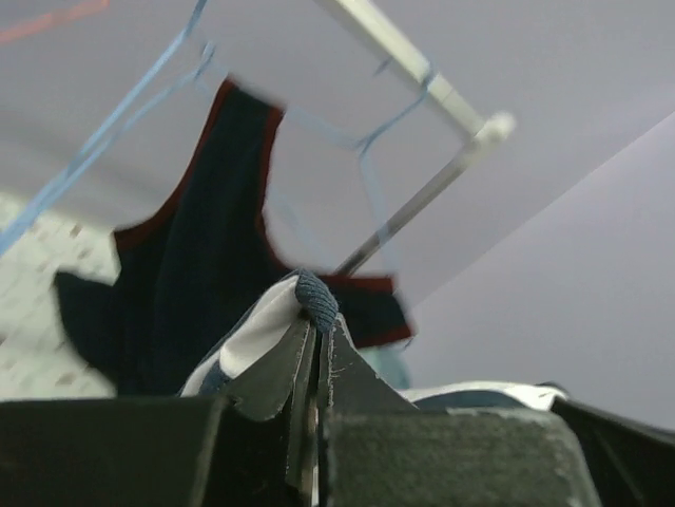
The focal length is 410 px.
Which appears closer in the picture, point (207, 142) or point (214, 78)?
point (207, 142)

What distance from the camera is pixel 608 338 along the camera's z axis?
74.8 cm

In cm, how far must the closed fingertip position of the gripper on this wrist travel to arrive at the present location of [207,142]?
39.2

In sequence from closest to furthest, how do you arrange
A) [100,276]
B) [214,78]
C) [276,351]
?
[276,351], [214,78], [100,276]

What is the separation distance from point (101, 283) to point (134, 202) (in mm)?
162

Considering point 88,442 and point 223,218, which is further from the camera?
point 223,218

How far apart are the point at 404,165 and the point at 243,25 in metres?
0.360

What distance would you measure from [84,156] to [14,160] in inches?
3.98

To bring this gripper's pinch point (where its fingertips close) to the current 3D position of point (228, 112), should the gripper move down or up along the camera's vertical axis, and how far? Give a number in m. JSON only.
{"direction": "up", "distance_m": 0.186}

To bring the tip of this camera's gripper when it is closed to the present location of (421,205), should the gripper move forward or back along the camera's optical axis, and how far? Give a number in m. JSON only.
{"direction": "forward", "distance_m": 0.347}

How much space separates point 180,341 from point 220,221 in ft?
0.600

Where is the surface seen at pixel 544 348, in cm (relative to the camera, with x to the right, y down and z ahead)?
(40.6, 18.4, 82.7)

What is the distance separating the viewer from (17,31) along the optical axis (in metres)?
0.516

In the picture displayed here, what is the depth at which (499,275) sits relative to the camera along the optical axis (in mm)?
966

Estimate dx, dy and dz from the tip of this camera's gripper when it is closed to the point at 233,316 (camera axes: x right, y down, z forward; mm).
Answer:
(-133, 52, 378)

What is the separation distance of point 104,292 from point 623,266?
905mm

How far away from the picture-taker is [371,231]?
879 mm

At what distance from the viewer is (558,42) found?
66.1 centimetres

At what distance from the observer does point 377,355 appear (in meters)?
0.990

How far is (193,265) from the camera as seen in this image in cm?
51.6

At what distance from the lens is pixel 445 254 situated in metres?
0.975

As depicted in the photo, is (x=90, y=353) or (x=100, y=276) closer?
(x=90, y=353)

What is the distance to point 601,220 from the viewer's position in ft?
2.749

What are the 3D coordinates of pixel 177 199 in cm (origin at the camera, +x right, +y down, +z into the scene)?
(-21.3, -7.4, 52.3)

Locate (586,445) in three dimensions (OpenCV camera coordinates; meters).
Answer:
(0.146, 0.113, 0.245)

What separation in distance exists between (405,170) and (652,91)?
0.488m

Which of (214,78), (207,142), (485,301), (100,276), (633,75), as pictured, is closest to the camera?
(207,142)
